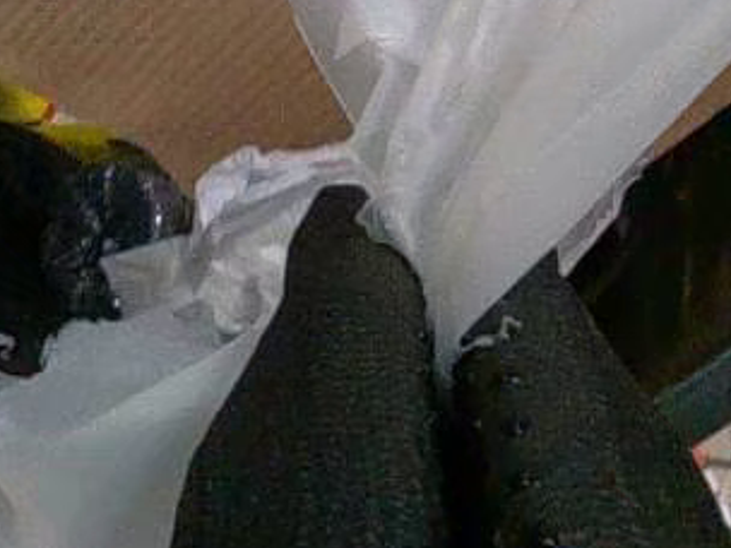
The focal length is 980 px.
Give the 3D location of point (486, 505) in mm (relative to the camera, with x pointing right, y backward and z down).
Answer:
(8, -63, 14)

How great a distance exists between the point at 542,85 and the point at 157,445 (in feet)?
0.16

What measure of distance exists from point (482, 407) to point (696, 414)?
105 mm

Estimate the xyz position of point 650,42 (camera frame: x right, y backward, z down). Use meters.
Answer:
(0.022, -0.073, -0.018)

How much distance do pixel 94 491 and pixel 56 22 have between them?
7.02 inches

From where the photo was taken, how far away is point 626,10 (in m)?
0.07

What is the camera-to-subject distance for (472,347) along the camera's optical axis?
7.1cm

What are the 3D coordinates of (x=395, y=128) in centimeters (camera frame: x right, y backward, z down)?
(0.3, -8.5, -1.3)

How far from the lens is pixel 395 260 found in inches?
3.00

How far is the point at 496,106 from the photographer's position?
3.06 inches

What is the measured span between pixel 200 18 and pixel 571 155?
0.613 ft

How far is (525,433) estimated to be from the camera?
0.210 ft

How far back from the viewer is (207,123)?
254 mm

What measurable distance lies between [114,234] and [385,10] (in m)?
0.19

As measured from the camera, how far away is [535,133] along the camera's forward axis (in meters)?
0.08

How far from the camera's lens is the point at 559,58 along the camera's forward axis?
7.5 centimetres

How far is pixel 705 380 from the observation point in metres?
0.16
